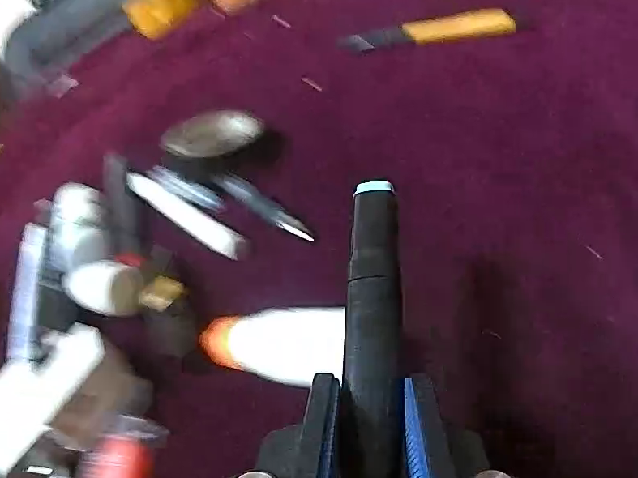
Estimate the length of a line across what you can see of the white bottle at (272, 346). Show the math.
Actual size ≈ 2.6 cm
Edge pixels: (272, 310), (273, 380)
Size in pixels = √((273 − 272)² + (380 − 310)²) = 70 px
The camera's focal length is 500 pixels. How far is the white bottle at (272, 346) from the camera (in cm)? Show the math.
Depth = focal length × actual size / size in pixels = 500 × 2.6 / 70 = 18.6 cm
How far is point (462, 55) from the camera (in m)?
0.27
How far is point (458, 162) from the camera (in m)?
0.22
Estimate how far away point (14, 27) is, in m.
1.31
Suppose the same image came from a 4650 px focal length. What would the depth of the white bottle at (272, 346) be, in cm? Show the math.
Depth = focal length × actual size / size in pixels = 4650 × 2.6 / 70 = 172.7 cm
